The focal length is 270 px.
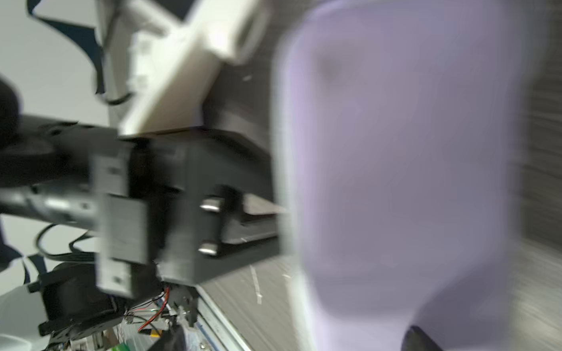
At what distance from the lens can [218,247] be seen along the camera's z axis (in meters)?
0.131

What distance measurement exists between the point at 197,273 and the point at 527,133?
15.6 cm

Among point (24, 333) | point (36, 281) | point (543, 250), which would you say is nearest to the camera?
point (543, 250)

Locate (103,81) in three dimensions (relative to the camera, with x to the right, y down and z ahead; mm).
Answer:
(-328, -162, 535)

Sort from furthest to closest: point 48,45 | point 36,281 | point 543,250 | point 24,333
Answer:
point 48,45, point 36,281, point 24,333, point 543,250

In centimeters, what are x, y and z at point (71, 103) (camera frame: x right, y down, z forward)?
(-40.1, -12.9, 55.6)

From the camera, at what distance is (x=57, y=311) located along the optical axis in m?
0.316

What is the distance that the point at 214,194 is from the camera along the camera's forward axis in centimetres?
12.3

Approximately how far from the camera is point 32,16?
0.487 meters

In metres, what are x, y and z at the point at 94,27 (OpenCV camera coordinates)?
(-0.343, -0.256, 0.537)

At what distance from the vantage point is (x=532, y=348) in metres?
0.111

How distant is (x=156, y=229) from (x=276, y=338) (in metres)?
0.200

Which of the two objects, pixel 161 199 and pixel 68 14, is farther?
pixel 68 14

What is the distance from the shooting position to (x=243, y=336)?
0.313 metres

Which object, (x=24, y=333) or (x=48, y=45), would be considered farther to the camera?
(x=48, y=45)

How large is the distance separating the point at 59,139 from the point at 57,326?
0.276 metres

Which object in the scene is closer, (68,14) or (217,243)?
(217,243)

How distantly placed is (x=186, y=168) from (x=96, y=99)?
58.4cm

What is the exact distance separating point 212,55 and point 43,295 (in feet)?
1.137

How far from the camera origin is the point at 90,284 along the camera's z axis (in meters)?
0.346

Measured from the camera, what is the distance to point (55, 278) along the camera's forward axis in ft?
1.083

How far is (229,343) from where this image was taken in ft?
1.107
